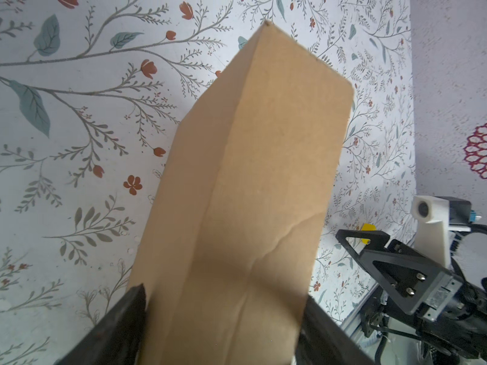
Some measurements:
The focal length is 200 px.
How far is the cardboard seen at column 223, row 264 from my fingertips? ~3.9 cm.
